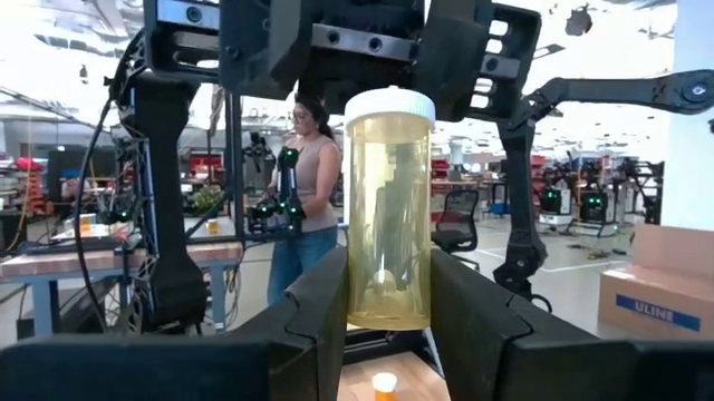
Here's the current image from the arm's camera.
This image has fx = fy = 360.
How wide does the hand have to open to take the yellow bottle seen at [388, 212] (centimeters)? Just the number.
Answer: 2
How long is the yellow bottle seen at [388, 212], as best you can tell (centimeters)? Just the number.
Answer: 7
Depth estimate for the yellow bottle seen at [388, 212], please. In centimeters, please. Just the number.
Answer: 10
